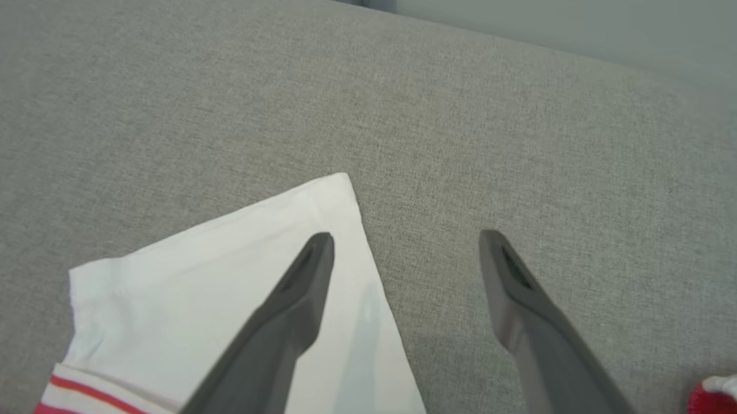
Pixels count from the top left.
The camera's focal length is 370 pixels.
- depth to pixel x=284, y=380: 7.3 cm
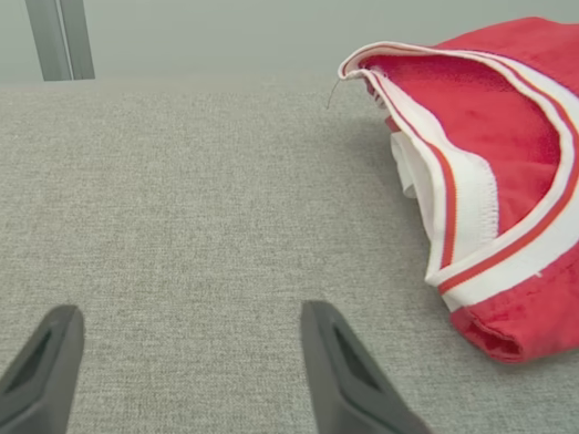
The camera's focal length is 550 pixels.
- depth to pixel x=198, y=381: 18.9 cm
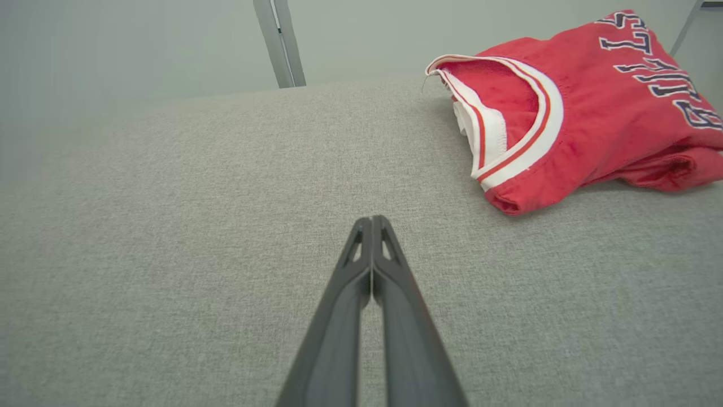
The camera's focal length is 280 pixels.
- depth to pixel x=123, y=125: 37.5 cm
